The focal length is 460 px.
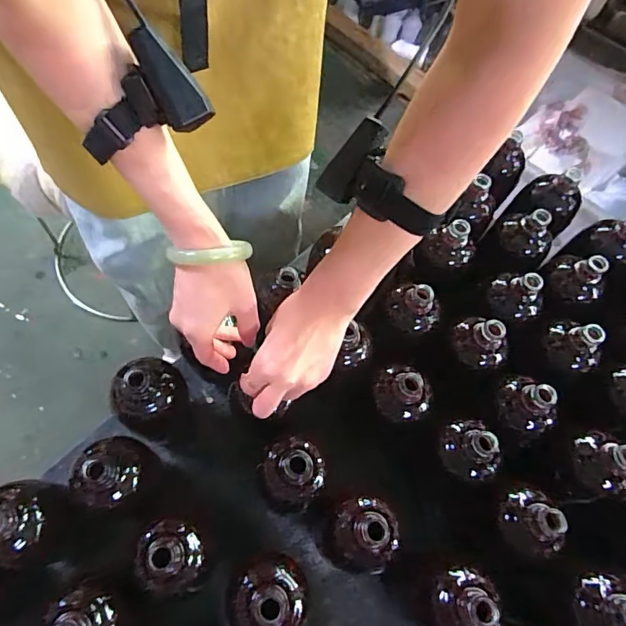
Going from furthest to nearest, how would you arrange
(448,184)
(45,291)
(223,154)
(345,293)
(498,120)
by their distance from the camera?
(45,291)
(223,154)
(345,293)
(448,184)
(498,120)

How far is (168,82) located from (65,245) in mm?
922

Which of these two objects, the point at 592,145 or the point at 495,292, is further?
the point at 592,145

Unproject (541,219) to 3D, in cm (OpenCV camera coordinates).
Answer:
(29.5, -12.1, 61.6)

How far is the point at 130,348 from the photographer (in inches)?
38.97

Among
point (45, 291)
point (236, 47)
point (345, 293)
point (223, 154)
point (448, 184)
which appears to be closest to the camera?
point (448, 184)

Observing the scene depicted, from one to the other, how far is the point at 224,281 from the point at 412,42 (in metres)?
1.290

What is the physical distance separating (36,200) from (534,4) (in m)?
0.655

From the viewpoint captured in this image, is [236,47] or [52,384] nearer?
[236,47]

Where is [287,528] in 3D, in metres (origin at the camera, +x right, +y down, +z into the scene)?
(-0.035, 0.284, 0.597)

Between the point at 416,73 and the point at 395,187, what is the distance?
116.6cm

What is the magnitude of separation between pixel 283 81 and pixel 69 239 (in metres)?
0.796

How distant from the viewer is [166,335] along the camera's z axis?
0.881m

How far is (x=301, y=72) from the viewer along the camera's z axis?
0.547 meters

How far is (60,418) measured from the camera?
93.5cm

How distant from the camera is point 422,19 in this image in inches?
52.77

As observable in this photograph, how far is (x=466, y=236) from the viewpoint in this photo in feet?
1.977

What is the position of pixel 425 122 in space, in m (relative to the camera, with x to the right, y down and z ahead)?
(0.076, -0.130, 0.320)

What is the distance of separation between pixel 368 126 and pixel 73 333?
899 mm

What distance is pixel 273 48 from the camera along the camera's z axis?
20.11 inches

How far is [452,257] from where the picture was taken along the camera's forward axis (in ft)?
2.024

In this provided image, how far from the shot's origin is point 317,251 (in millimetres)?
617

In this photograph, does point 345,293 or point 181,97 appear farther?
point 345,293
